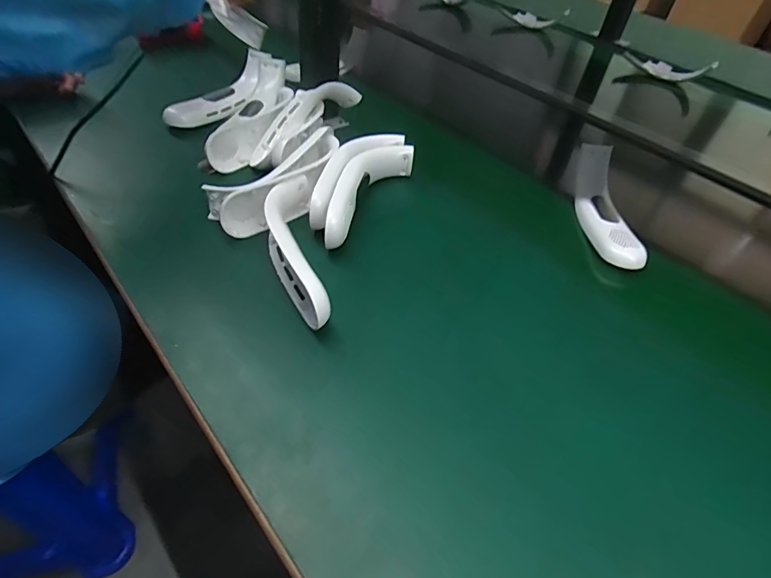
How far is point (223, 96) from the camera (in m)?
0.661
